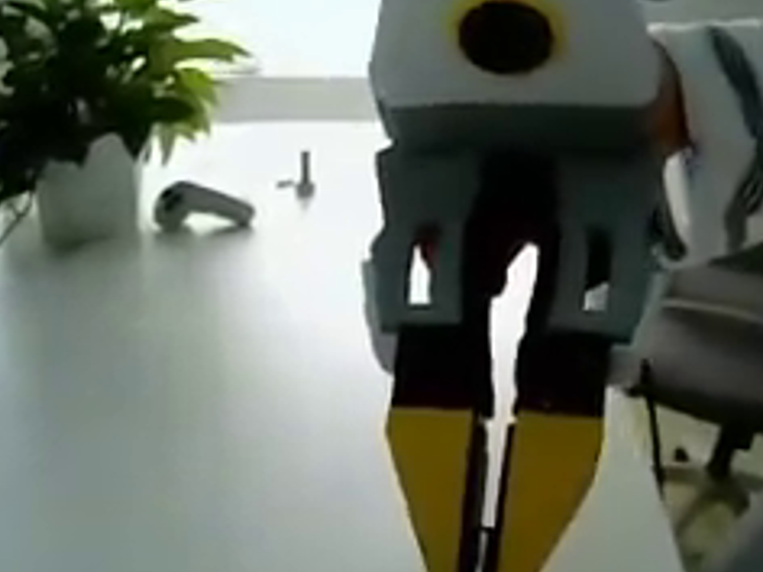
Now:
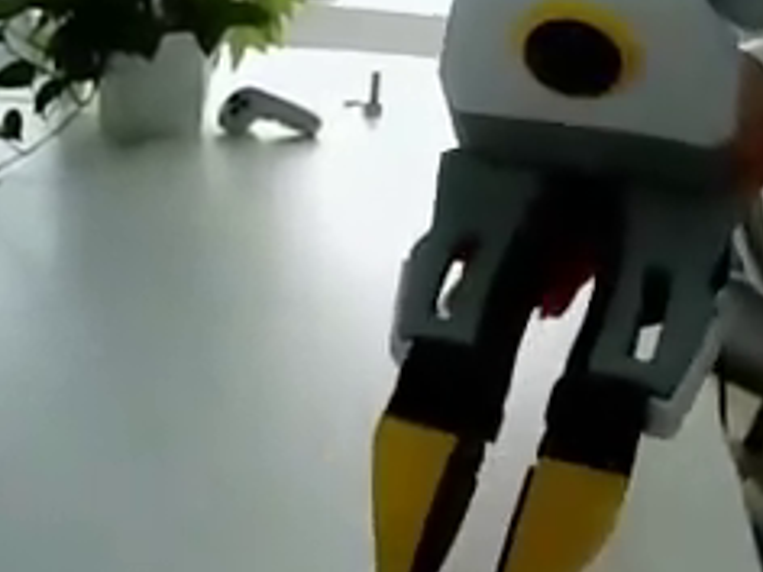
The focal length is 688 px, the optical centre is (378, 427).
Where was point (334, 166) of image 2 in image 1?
[271, 250]
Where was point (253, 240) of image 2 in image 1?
[194, 346]
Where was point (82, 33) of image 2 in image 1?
[14, 142]
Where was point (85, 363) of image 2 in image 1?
[43, 491]
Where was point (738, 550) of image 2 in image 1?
out of view
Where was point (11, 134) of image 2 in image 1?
out of view
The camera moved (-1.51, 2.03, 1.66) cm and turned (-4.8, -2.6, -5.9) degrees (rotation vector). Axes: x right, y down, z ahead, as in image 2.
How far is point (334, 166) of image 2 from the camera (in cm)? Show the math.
Match in image 1: (271, 250)
Lens distortion: too large to triangulate
Depth ≈ 65.5 cm
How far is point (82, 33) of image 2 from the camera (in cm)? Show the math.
Match in image 1: (14, 142)
Lens distortion: too large to triangulate
Depth ≈ 59.9 cm
